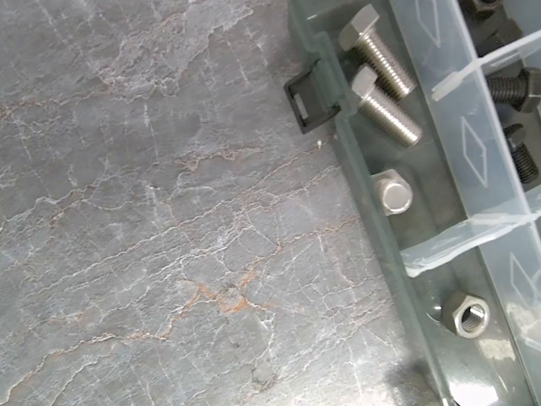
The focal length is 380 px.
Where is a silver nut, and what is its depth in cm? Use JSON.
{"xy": [466, 314], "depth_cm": 22.6}
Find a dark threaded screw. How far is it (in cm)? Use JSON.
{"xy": [519, 93], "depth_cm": 20.6}
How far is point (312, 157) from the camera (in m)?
0.22
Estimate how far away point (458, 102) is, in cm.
18.7
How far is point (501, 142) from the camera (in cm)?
16.8
